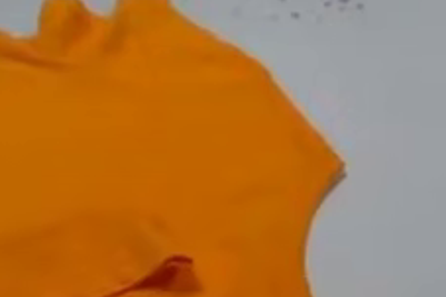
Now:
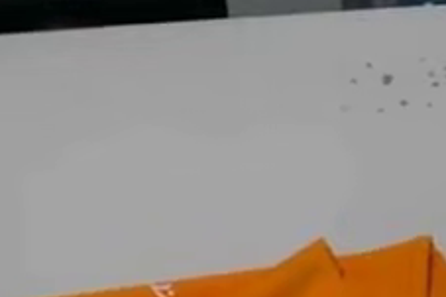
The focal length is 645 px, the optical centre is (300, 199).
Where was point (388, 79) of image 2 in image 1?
out of view
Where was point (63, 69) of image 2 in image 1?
out of view
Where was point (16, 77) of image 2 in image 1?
out of view
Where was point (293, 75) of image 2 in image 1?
out of view
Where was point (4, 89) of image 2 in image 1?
out of view
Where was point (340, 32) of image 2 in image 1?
out of view
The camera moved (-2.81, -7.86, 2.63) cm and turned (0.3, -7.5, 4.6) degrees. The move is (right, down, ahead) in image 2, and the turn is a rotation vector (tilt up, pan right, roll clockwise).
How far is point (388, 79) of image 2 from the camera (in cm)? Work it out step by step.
Same point in image 1: out of view, so can't triangulate
Depth by eye ≈ 55.8 cm
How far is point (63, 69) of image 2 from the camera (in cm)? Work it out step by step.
Same point in image 1: out of view, so can't triangulate
Depth by eye ≈ 62.0 cm
